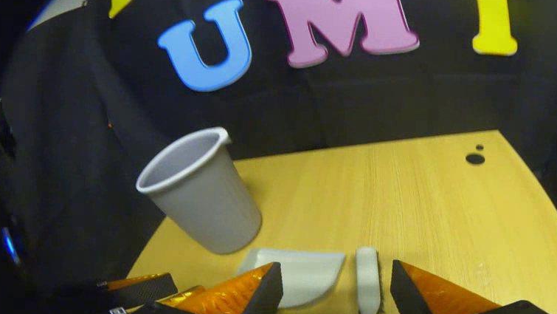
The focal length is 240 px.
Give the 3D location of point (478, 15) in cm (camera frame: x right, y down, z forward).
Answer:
(45.4, -42.3, 31.9)

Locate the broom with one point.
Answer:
(367,284)

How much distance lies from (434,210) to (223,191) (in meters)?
0.419

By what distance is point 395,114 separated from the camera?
59.1cm

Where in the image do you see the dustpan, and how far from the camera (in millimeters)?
[302,268], 394 millimeters

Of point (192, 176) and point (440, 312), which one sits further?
point (192, 176)

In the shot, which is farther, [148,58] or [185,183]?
[148,58]

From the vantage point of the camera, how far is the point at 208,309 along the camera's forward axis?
0.091 metres

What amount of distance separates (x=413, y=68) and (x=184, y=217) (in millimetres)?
646

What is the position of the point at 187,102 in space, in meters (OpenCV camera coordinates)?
(-0.301, -0.197, 0.709)

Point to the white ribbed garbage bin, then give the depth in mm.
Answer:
(203,191), 394 mm

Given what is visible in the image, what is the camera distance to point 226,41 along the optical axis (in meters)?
0.561

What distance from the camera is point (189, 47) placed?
1.908 ft

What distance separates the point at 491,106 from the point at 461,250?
51.4cm

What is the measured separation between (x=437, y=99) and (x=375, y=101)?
17.8 cm

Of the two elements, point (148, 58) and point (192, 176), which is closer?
point (192, 176)

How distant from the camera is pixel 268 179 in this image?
0.713 m

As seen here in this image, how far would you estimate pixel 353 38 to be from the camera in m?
0.486

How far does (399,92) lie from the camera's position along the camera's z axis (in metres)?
0.548

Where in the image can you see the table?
[450,222]

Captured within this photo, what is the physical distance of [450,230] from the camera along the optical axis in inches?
13.08
